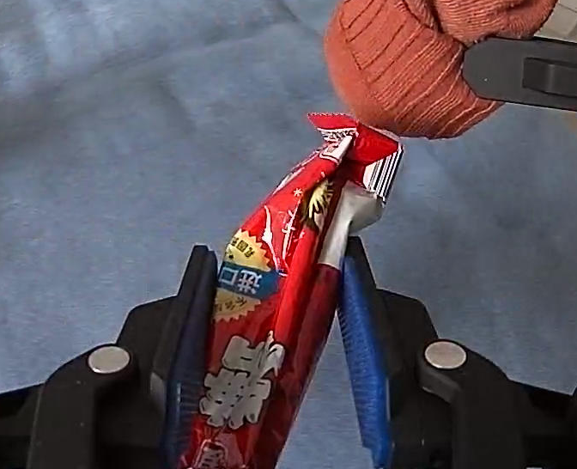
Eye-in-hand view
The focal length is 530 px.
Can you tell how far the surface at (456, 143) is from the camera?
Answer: 10.2 in
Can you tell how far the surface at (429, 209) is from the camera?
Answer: 9.0 in
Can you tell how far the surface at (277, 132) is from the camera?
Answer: 9.1 in
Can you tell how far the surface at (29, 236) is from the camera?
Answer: 6.9 in
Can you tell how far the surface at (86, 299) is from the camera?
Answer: 6.6 in
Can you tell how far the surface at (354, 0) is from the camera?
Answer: 6.0 in
